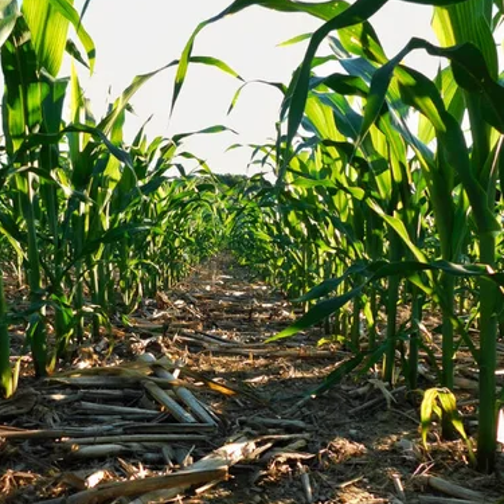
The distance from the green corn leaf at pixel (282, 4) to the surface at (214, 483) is 0.81 meters.
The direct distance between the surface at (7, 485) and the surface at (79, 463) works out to 0.17 meters.
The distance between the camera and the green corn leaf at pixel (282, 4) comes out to 1.25 meters.
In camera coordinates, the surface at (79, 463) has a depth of 1.53 meters.
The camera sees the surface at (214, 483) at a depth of 1.45 meters.
